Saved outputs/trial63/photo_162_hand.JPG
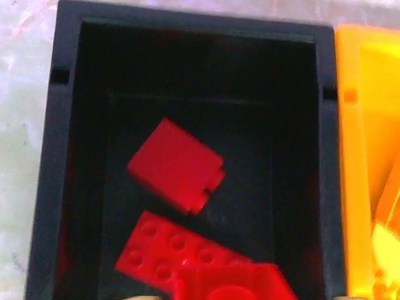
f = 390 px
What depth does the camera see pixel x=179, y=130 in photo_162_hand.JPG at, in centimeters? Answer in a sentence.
Measured from the camera, pixel x=179, y=130 in photo_162_hand.JPG is 20.4 cm away.
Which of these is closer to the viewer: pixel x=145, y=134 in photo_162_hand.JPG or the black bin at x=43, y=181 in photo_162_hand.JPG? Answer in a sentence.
Of pixel x=145, y=134 in photo_162_hand.JPG and the black bin at x=43, y=181 in photo_162_hand.JPG, the one in front from the camera's view is the black bin at x=43, y=181 in photo_162_hand.JPG.
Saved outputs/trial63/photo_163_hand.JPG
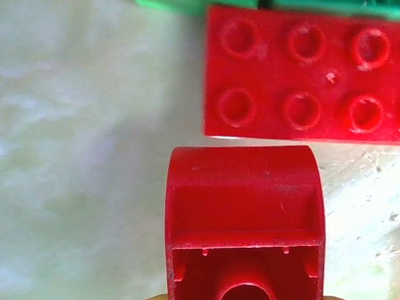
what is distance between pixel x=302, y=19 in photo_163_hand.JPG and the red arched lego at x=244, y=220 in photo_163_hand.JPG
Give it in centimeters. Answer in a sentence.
Pixel x=302, y=19 in photo_163_hand.JPG and the red arched lego at x=244, y=220 in photo_163_hand.JPG sit about 5.1 cm from each other.
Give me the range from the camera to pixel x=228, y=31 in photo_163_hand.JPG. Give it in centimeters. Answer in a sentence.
Pixel x=228, y=31 in photo_163_hand.JPG appears at a camera distance of 9.4 cm.
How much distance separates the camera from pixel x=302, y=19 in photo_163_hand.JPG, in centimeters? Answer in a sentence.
The camera sees pixel x=302, y=19 in photo_163_hand.JPG at a depth of 9.2 cm.
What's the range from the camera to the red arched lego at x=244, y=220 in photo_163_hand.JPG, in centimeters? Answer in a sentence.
Looking through the camera, the red arched lego at x=244, y=220 in photo_163_hand.JPG is about 7.6 cm away.
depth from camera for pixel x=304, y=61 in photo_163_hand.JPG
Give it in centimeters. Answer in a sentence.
Pixel x=304, y=61 in photo_163_hand.JPG sits 9.1 cm from the camera.
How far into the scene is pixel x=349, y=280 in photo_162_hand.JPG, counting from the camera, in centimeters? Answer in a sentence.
The distance from the camera to pixel x=349, y=280 in photo_162_hand.JPG comes out to 14.8 cm.
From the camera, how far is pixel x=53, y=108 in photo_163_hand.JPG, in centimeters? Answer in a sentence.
From where the picture was taken, pixel x=53, y=108 in photo_163_hand.JPG is about 11.6 cm away.
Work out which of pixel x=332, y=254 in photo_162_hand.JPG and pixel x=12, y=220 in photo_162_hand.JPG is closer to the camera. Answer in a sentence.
Of pixel x=332, y=254 in photo_162_hand.JPG and pixel x=12, y=220 in photo_162_hand.JPG, the lower depth value goes to pixel x=332, y=254 in photo_162_hand.JPG.
